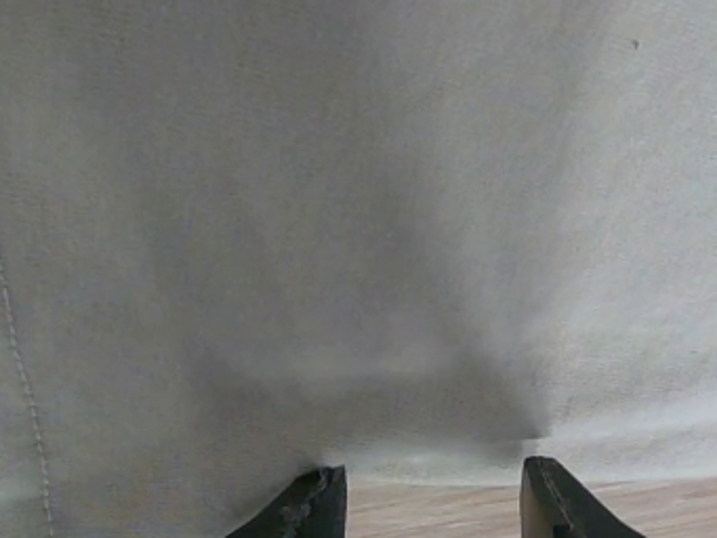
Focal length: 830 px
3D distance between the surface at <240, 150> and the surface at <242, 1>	19 millimetres
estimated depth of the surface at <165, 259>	115 millimetres
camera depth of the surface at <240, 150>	108 millimetres
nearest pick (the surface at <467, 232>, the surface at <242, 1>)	the surface at <242, 1>
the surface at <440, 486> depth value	160 millimetres
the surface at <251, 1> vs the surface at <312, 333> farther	the surface at <312, 333>
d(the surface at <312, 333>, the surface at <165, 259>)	25 millimetres
